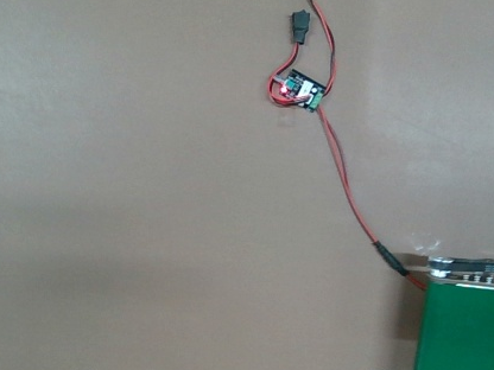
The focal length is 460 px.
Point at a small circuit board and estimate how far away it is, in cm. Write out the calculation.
Pixel: (298, 85)
Edges: (284, 80), (320, 101)
Size in pixels = √((320 - 284)² + (101 - 80)²) = 42 px
Real size ≈ 5.1 cm
Distance from the camera = focal length · real size / size in pixels = 460 · 5.1 / 42 = 55.9 cm
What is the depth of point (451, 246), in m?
0.61
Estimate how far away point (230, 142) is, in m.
0.58
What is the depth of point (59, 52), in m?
0.56
